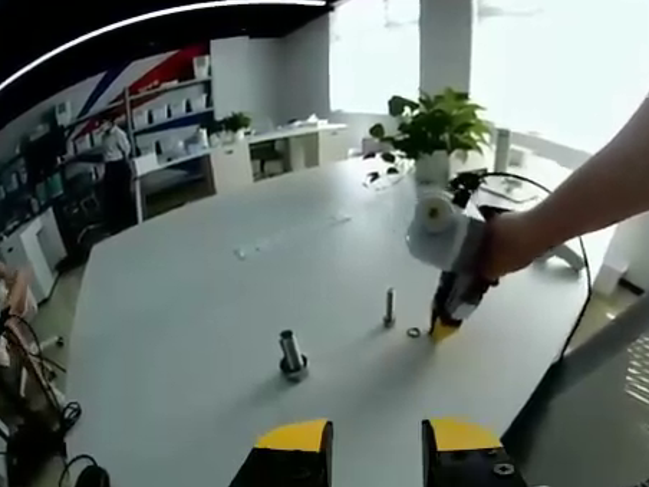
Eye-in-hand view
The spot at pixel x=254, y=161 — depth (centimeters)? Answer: about 413.2 cm
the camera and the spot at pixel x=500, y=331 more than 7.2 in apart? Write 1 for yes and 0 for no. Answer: 1
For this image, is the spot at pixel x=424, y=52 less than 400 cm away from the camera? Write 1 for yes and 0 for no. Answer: 1
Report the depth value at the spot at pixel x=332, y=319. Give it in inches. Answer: about 16.9 in
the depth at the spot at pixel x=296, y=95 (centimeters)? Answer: about 498.2 cm
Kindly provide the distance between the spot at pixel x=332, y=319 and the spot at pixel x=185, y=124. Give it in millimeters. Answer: about 5369 mm
